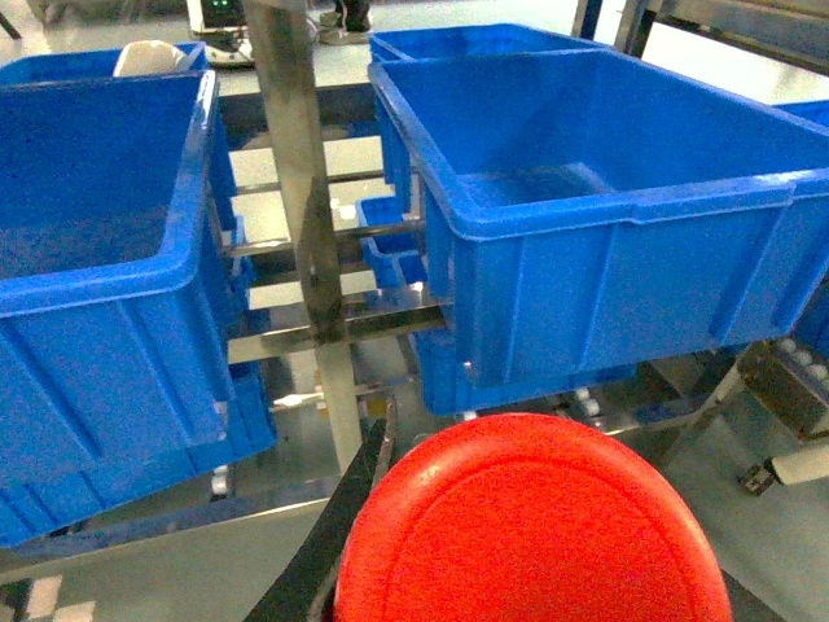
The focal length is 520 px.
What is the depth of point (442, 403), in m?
0.93
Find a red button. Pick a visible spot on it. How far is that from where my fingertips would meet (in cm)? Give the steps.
Where the fingertips would meet: pixel (470, 438), depth ≈ 10.0 cm
Red button: pixel (538, 526), depth ≈ 6.1 cm
Ahead = object depth - fingertip depth = 6.1 - 10.0 = -3.9 cm
Right of the fingertips ≈ 0.5 cm
Down from the fingertips ≈ 0.2 cm
Straight-line distance = √(ahead² + right² + down²) = √((-3.9)² + 0.5² + 0.2²) = 3.9 cm
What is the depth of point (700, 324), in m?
0.45
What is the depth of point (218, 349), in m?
0.38
